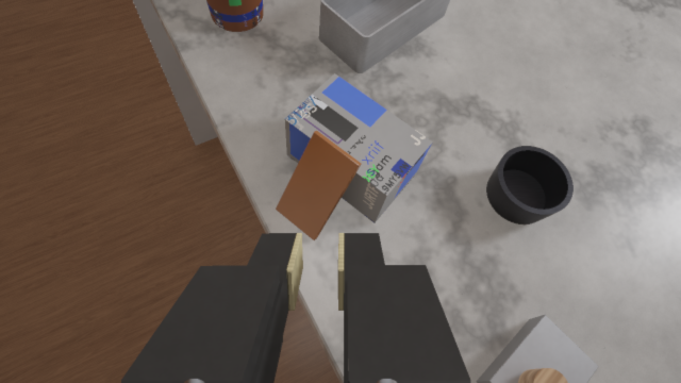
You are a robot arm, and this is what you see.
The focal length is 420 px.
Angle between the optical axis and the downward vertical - 26°
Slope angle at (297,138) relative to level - 90°
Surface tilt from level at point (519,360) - 0°
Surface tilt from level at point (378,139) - 0°
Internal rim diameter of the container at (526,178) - 2 inches
